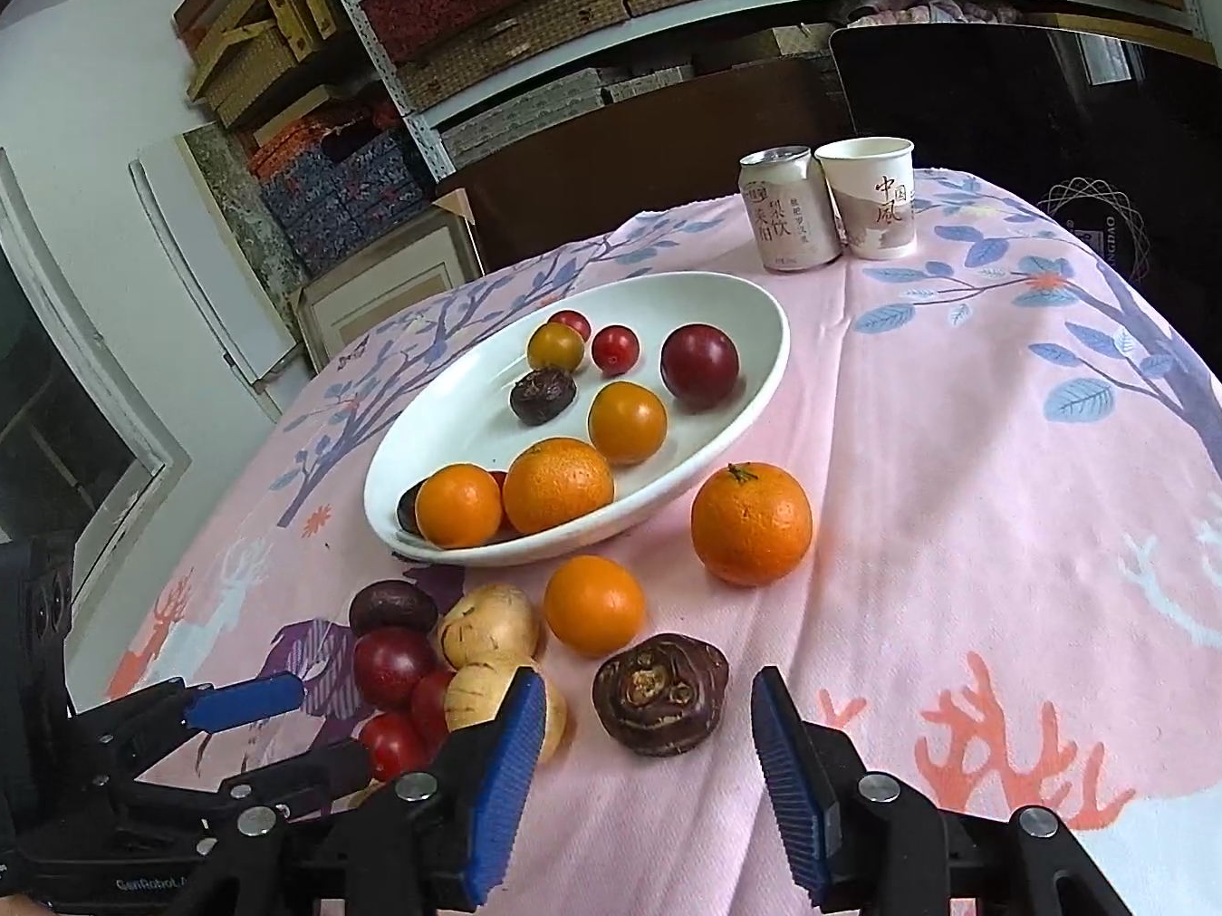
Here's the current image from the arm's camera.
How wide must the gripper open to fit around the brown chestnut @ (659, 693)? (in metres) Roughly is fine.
0.04
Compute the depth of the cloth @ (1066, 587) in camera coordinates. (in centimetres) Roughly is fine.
15
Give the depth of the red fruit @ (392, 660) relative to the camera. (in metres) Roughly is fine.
0.21
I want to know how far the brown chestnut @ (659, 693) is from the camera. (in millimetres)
169
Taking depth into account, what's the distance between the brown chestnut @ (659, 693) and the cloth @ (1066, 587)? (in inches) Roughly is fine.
6
